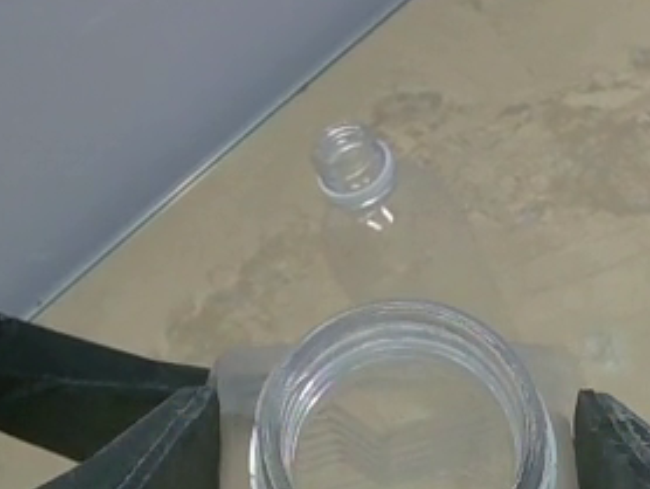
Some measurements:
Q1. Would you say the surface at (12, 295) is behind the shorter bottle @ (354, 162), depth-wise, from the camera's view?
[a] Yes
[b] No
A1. a

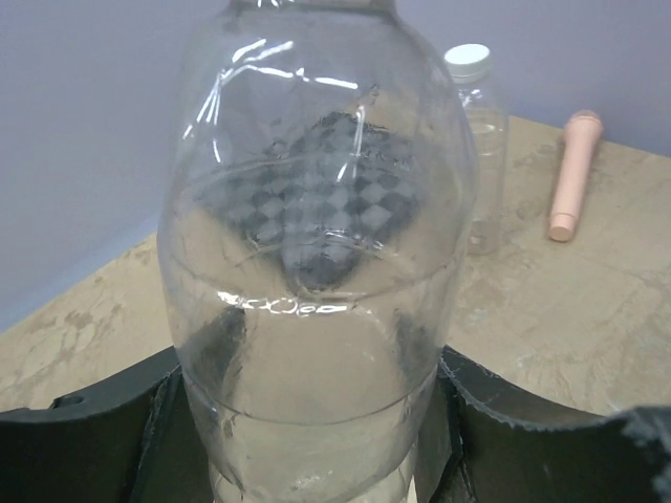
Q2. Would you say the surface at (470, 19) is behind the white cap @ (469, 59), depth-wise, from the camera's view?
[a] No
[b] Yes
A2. b

